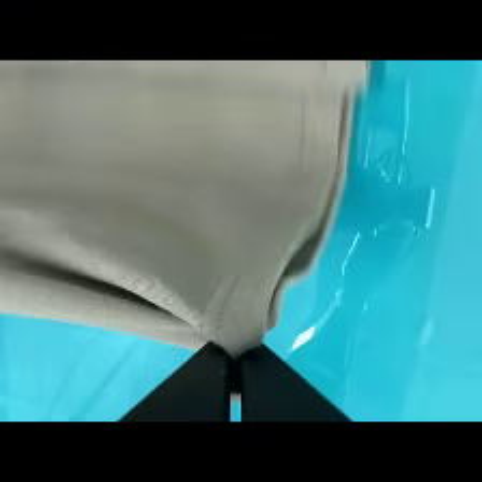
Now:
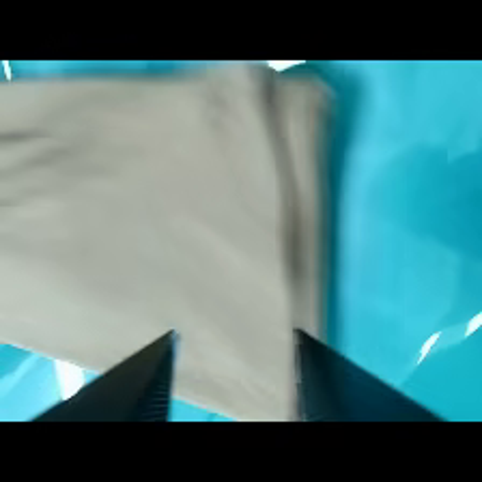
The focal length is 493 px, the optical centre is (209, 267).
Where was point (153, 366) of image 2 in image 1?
on the gripper
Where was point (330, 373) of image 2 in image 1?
on the gripper
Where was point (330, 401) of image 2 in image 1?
on the gripper
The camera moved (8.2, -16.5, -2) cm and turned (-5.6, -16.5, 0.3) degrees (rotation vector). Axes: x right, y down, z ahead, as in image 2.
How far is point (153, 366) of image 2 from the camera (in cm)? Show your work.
In image 1: it moves with the camera, so can't triangulate
Depth ≈ 13.5 cm
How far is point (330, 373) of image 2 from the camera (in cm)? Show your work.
In image 1: it moves with the camera, so can't triangulate
Depth ≈ 12.8 cm
